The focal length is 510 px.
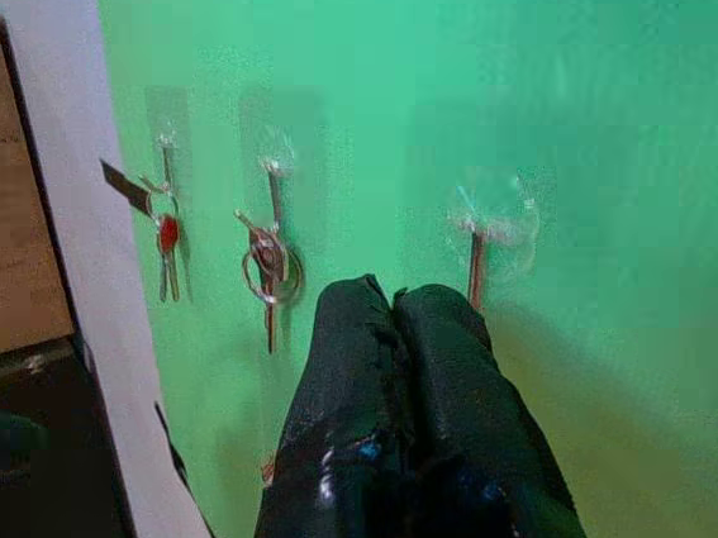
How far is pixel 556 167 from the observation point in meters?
0.097

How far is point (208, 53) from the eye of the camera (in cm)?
19.2

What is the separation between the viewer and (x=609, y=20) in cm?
8.3

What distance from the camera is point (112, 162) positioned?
337 mm

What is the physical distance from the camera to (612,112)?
8.7 centimetres

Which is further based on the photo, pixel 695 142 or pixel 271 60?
pixel 271 60

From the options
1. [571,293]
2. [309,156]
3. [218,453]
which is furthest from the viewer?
[218,453]

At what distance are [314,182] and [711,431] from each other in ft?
0.380

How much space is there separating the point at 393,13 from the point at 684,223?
0.077 m

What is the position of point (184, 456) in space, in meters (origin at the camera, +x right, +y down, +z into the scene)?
(-0.127, 0.136, 0.372)

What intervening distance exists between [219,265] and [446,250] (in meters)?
0.138

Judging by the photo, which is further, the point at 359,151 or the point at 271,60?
the point at 271,60

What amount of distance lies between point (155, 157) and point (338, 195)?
15.6 cm

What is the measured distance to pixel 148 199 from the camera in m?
0.288

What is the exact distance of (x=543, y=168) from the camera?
9.8 cm

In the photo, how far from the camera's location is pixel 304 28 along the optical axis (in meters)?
0.144

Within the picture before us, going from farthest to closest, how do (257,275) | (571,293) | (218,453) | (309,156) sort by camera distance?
(218,453) → (257,275) → (309,156) → (571,293)

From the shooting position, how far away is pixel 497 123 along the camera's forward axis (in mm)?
104

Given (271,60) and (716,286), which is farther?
(271,60)

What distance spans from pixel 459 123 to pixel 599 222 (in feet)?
0.120

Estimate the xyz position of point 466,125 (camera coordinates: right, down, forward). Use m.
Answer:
(0.023, -0.031, 0.110)

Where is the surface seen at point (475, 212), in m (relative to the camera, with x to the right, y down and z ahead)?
(0.026, -0.013, 0.113)

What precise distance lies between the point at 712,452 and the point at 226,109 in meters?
0.177
